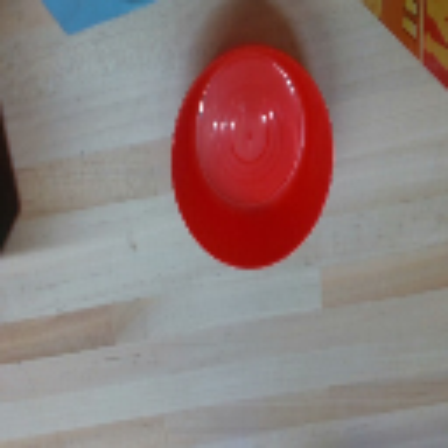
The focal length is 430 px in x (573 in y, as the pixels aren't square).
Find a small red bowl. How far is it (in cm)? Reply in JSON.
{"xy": [253, 141], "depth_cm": 34.9}
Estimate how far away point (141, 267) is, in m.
0.393
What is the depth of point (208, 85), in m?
0.335
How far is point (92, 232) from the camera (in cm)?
38.0
